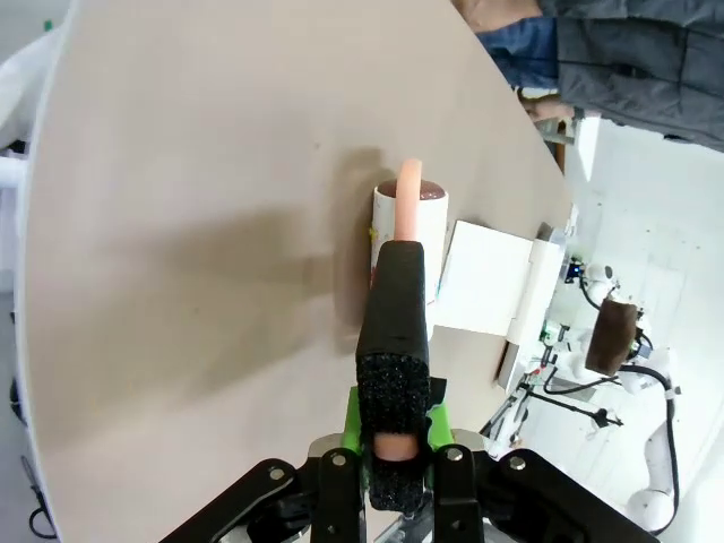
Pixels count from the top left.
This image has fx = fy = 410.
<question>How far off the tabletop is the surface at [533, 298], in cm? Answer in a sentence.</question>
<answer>The surface at [533, 298] is 7.9 centimetres above the tabletop.</answer>
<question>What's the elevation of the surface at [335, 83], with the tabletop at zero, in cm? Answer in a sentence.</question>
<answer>The surface at [335, 83] is 0.0 centimetres above the tabletop.</answer>
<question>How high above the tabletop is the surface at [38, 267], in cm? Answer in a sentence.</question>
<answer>Measured up from the tabletop, the surface at [38, 267] is at 0.0 centimetres.</answer>
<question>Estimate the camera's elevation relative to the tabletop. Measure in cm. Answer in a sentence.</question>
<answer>The lens's height over the tabletop is 14.3 centimetres.</answer>
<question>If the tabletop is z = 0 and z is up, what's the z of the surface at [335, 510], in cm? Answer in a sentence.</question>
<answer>The surface at [335, 510] is 10.7 centimetres above the tabletop.</answer>
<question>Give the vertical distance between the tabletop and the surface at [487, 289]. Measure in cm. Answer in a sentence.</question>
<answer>The surface at [487, 289] is 3.7 centimetres above the tabletop.</answer>
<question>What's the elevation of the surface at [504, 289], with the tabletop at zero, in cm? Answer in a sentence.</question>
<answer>The surface at [504, 289] is 5.1 centimetres above the tabletop.</answer>
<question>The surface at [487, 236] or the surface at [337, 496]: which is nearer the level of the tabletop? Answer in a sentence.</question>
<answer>The one that's lower is the surface at [487, 236].</answer>
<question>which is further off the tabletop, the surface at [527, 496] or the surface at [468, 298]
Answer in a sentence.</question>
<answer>The one that's higher is the surface at [527, 496].</answer>
